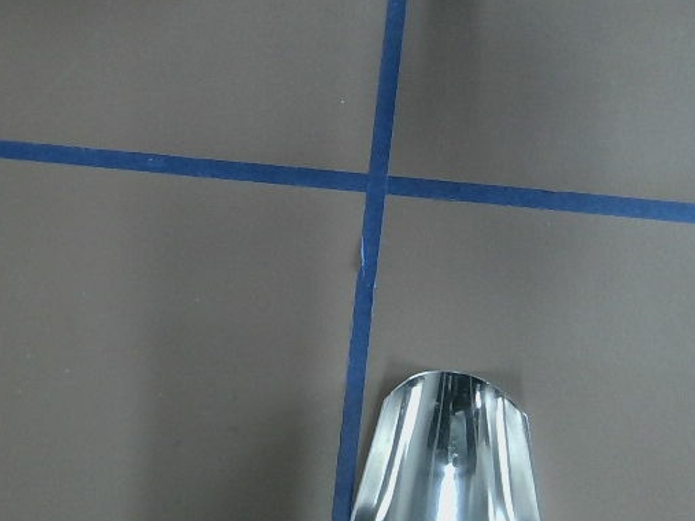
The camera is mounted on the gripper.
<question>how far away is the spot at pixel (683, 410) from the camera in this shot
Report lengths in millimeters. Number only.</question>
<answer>325</answer>
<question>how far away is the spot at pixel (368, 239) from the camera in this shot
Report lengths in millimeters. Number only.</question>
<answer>336</answer>
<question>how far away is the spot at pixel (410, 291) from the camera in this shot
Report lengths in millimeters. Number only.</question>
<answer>334</answer>
